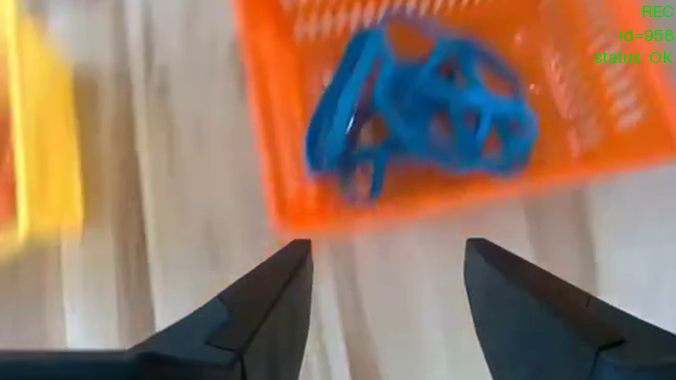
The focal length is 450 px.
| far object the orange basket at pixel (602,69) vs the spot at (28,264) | The spot at (28,264) |
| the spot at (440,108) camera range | 20.9 cm |
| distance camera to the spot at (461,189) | 19.3 cm |
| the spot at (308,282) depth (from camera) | 9.4 cm |
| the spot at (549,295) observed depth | 7.4 cm |
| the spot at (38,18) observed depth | 24.9 cm |
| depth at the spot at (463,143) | 20.0 cm |
